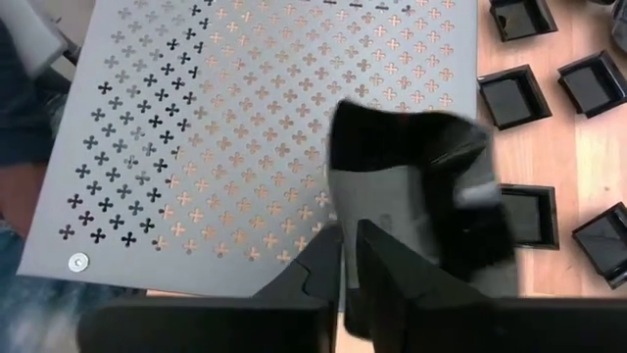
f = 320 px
[request] Please determine how far apart the panel at 246,127 and the spot at 584,275 are. (in cm) Just the number.
[reply] 36
[request] Where along the depth axis is the panel at 246,127, counting from the camera, in cm? Just the number.
[reply] 18
[request] Tell me which of the spot at 584,275 and the spot at 42,196 is more distant from the lens.
[reply] spot at 584,275
[request] i need the depth for the spot at 55,76
(in cm) Just the number.
[reply] 50
[request] Between the spot at 565,145 and the spot at 369,126, which is at greater depth?
[reply] spot at 565,145
[request] Compared with the spot at 467,131, is the spot at 39,25 farther from the camera?
[reply] yes
